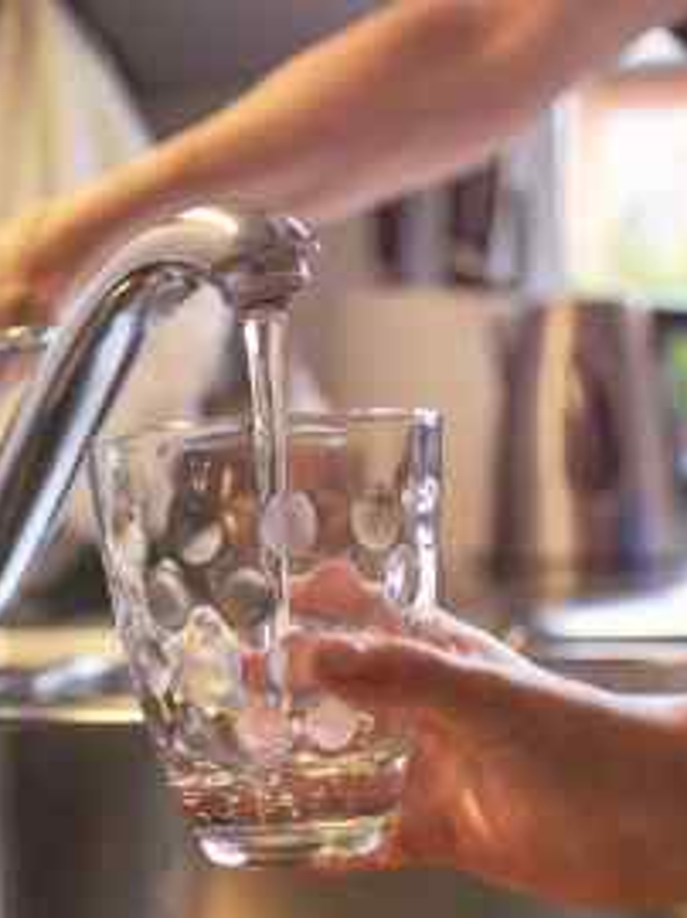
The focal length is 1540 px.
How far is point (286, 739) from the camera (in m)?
0.43
